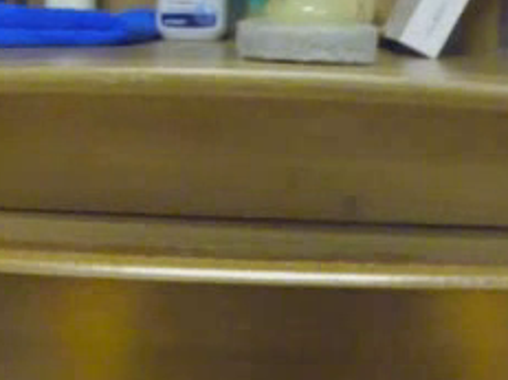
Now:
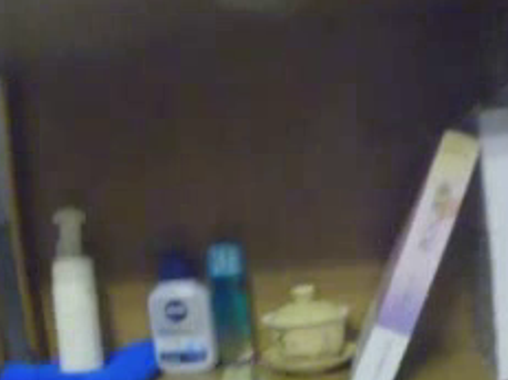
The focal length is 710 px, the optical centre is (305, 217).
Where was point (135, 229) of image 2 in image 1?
out of view
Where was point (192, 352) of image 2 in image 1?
[200, 15]
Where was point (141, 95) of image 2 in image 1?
out of view
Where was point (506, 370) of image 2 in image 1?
out of view
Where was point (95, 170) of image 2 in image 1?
out of view
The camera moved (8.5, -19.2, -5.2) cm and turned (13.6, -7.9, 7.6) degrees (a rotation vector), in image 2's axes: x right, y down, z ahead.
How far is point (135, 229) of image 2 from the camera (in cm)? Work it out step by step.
Same point in image 1: out of view, so can't triangulate
Estimated depth ~ 71.7 cm
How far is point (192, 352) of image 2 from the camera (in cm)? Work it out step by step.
Same point in image 1: (200, 15)
Lens distortion: too large to triangulate
Estimated depth ~ 68.0 cm
